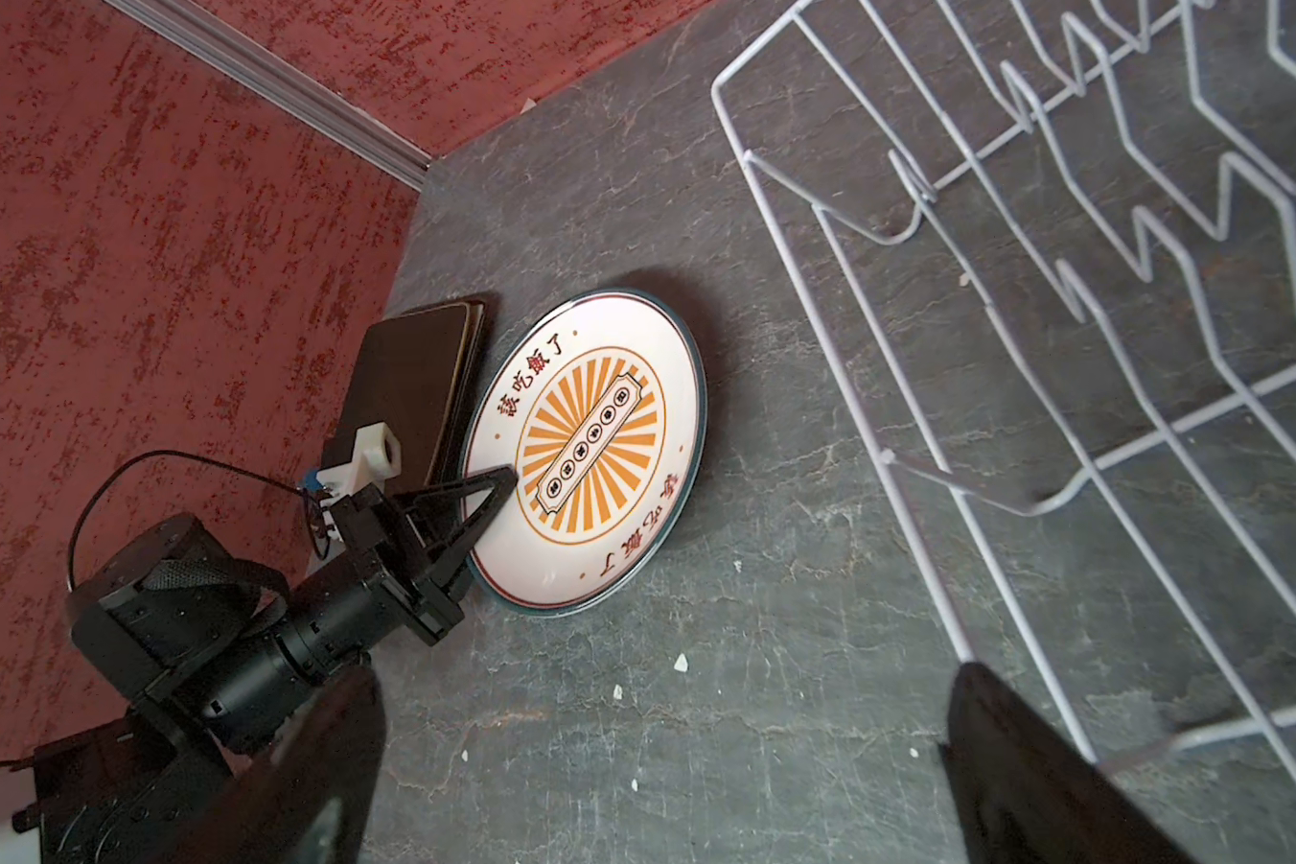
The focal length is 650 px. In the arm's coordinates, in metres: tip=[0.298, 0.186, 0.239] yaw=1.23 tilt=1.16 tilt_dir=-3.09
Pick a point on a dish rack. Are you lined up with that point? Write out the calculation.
Dish rack: pixel (1251, 508)
Where the gripper would land if lowered straight down: (1049, 731)
Error right in the picture ~ 0.083 m
Error up in the picture ~ 0.061 m
Picture right, in the arm's axes = (cos(yaw), sin(yaw)) = (cos(1.23), sin(1.23)) = (0.334, 0.942)
Picture up, in the arm's axes = (-sin(yaw), cos(yaw)) = (-0.942, 0.334)
Move = error right * picture right + error up * picture up = 0.083 * (0.334, 0.942) + 0.061 * (-0.942, 0.334) = (-0.030, 0.099) m
New position = tip + move = (0.298, 0.186) + (-0.030, 0.099) = (0.268, 0.285) m
Length of the move = sqrt((-0.030)**2 + 0.099**2) = 0.103 m
Lined up (within 0.02 m)? 0.103 >= 0.02, so no
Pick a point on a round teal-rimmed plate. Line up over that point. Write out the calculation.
Round teal-rimmed plate: pixel (592, 408)
Where the gripper would land if lowered straight down: (1049, 731)
Error right in the picture ~ -0.222 m
Error up in the picture ~ 0.184 m
Picture right, in the arm's axes = (cos(yaw), sin(yaw)) = (cos(1.23), sin(1.23)) = (0.334, 0.942)
Picture up, in the arm's axes = (-sin(yaw), cos(yaw)) = (-0.942, 0.334)
Move = error right * picture right + error up * picture up = -0.222 * (0.334, 0.942) + 0.184 * (-0.942, 0.334) = (-0.247, -0.148) m
New position = tip + move = (0.298, 0.186) + (-0.247, -0.148) = (0.051, 0.038) m
Length of the move = sqrt((-0.247)**2 + (-0.148)**2) = 0.288 m
Lined up to begin with (within 0.02 m)? 0.288 >= 0.02, so no
